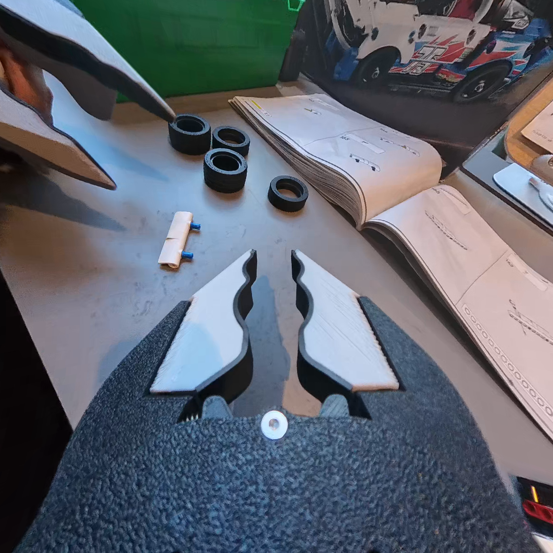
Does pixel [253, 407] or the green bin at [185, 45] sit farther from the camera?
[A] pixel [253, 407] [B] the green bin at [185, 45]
B
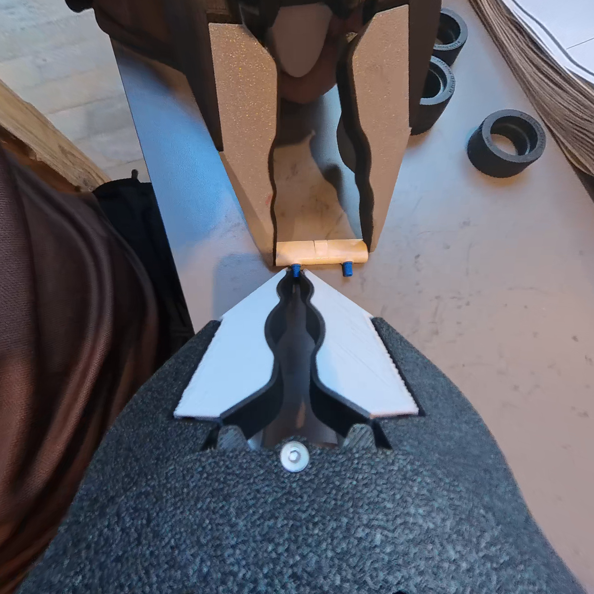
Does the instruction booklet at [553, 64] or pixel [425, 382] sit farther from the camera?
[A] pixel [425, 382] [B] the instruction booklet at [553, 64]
B
